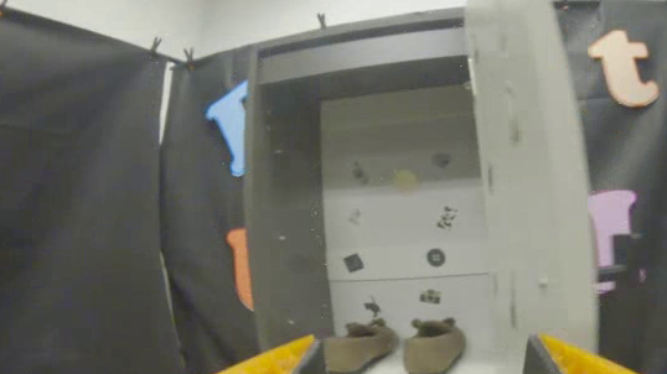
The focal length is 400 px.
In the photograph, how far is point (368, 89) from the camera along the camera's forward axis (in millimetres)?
755

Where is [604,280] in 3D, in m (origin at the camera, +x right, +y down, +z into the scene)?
(0.697, 0.292, 0.846)

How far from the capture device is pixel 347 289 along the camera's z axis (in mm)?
818

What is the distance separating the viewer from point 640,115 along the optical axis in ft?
2.780

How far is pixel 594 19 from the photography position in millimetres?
916

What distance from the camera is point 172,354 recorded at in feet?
3.677

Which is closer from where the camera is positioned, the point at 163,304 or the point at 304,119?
the point at 304,119

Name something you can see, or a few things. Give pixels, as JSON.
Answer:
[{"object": "grey shoe cabinet", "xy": [291, 204]}]

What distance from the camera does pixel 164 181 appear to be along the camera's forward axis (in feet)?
4.148

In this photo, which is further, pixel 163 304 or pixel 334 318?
pixel 163 304

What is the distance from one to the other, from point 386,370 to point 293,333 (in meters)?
0.174

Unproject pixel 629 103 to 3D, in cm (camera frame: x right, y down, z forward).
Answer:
(79.9, -27.3, 85.6)

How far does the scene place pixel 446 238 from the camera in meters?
0.765

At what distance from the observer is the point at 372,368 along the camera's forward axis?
61.1 centimetres

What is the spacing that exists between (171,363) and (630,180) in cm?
151.7

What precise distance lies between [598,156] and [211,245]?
3.831ft

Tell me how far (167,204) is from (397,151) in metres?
0.821

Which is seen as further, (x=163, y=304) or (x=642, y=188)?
(x=163, y=304)
